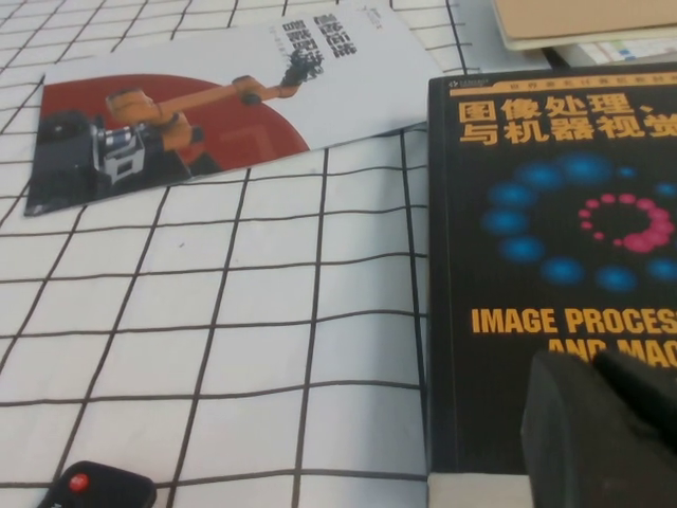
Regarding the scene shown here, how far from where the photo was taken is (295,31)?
52.3 cm

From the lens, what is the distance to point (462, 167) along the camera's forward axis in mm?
312

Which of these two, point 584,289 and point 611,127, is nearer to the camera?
point 584,289

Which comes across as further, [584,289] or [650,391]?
[584,289]

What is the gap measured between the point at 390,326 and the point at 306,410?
0.055 m

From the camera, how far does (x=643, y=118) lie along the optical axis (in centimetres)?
32.5

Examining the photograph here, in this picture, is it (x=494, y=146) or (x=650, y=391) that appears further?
(x=494, y=146)

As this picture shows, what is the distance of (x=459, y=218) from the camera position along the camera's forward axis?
0.284 meters

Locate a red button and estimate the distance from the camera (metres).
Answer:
(78, 483), 0.230 metres

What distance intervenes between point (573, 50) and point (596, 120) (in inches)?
4.52

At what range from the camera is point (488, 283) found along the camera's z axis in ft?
0.825

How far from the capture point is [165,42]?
1.772ft

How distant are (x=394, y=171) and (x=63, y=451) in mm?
222

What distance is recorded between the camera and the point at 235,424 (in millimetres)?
256

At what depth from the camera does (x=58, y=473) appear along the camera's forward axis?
0.248m

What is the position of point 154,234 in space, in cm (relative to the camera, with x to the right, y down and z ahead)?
(-9.7, -1.5, 35.4)

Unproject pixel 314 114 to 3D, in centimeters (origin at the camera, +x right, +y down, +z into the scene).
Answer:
(-1.1, -9.8, 42.8)

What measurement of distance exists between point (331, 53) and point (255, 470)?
344 mm
